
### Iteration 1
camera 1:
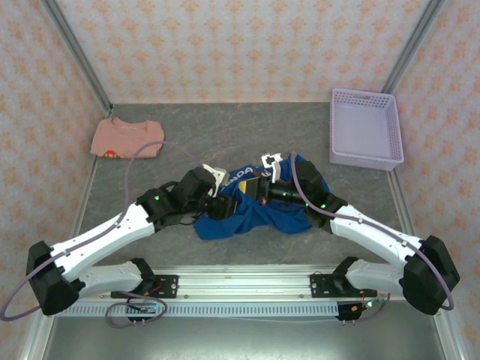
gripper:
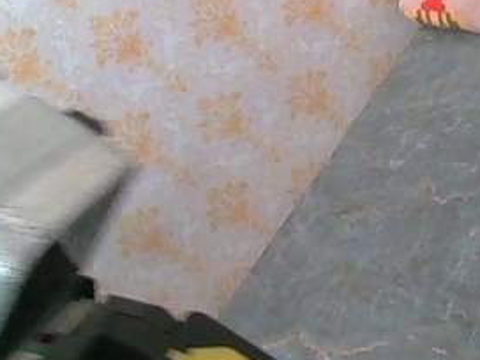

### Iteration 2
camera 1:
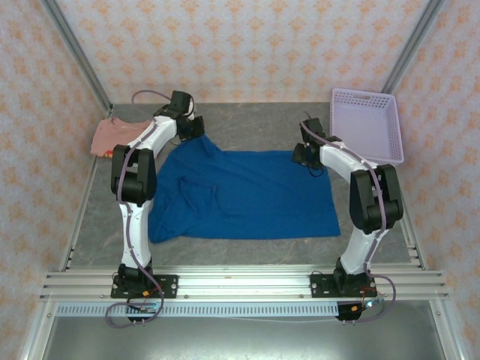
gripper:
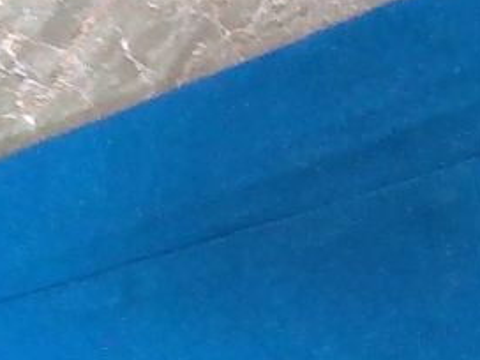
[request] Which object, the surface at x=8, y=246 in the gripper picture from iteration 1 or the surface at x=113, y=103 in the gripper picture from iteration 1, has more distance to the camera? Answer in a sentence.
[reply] The surface at x=113, y=103 in the gripper picture from iteration 1 is deeper.
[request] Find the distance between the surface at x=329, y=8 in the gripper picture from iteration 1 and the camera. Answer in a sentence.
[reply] That's 71.2 centimeters.
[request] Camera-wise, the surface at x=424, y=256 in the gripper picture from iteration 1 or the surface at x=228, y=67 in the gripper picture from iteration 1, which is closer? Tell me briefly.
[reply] the surface at x=424, y=256 in the gripper picture from iteration 1
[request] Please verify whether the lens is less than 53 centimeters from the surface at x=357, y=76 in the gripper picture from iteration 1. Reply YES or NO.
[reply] NO
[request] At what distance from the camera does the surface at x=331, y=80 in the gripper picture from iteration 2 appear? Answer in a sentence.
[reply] The surface at x=331, y=80 in the gripper picture from iteration 2 sits about 14.3 centimeters away.
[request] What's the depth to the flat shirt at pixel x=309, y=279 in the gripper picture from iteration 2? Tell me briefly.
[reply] 14.0 centimeters from the camera.
